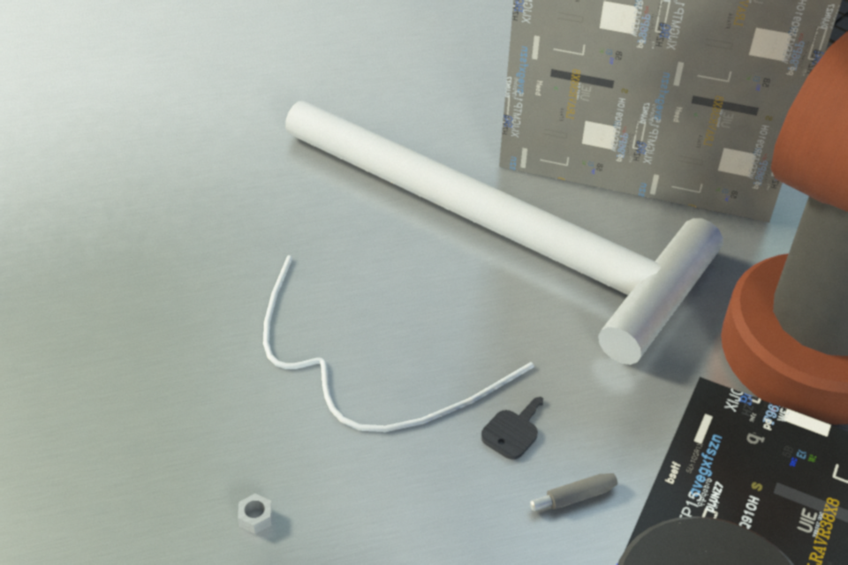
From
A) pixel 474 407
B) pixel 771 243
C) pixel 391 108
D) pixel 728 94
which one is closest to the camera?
pixel 474 407

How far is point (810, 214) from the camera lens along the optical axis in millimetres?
578

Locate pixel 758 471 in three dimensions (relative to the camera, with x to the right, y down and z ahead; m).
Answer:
(0.167, 0.095, 0.572)

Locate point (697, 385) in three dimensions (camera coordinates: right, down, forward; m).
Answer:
(0.146, 0.055, 0.610)

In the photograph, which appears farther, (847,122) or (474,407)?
(474,407)

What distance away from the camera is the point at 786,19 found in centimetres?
63.4

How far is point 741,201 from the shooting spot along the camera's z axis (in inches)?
28.75

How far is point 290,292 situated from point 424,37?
0.926 feet

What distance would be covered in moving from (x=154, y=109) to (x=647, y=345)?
389 mm

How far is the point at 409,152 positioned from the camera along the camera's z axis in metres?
0.738

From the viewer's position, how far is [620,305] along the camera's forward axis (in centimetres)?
65.6

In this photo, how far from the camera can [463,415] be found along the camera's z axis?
0.623 meters

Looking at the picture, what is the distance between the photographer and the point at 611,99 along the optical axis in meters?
0.704

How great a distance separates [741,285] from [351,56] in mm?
356

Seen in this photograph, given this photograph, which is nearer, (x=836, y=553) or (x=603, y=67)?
(x=836, y=553)

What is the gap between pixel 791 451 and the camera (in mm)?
581

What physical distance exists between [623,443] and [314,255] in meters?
0.224
